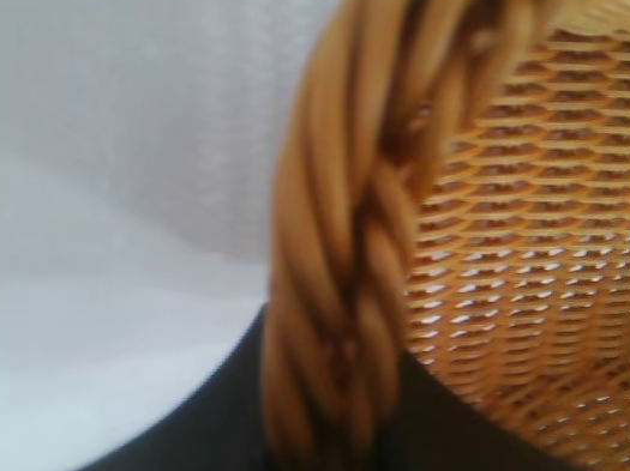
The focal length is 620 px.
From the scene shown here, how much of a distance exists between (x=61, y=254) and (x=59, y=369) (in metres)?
0.04

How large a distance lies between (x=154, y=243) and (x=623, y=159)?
0.477 feet

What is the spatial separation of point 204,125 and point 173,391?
10.1cm

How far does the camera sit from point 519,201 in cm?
18.1

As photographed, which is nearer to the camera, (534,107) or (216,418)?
(216,418)

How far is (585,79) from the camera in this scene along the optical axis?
6.73 inches

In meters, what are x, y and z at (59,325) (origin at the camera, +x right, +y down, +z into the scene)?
(-0.081, 0.029, 0.200)

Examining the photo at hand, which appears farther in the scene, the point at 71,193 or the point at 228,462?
the point at 71,193

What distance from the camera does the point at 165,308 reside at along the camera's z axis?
0.21 meters

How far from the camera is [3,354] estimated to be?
199 millimetres

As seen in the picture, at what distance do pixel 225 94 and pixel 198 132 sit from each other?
14 millimetres

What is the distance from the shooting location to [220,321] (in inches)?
8.65

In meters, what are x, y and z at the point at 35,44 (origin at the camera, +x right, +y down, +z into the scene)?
(-0.072, -0.049, 0.160)

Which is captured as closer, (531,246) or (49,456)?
(531,246)

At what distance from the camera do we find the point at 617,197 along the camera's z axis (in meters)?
0.19

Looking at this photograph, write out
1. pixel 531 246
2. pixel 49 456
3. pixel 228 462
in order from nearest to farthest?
pixel 228 462 < pixel 531 246 < pixel 49 456

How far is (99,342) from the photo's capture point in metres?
0.21

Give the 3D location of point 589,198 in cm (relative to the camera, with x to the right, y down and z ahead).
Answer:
(8.3, -1.1, 18.7)

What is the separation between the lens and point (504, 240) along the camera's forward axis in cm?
18.6

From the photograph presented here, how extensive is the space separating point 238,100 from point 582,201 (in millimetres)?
108

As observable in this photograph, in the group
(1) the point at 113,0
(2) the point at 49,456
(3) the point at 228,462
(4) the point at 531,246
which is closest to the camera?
(3) the point at 228,462

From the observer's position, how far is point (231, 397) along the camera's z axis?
8.3 centimetres

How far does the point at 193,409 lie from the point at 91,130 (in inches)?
4.60
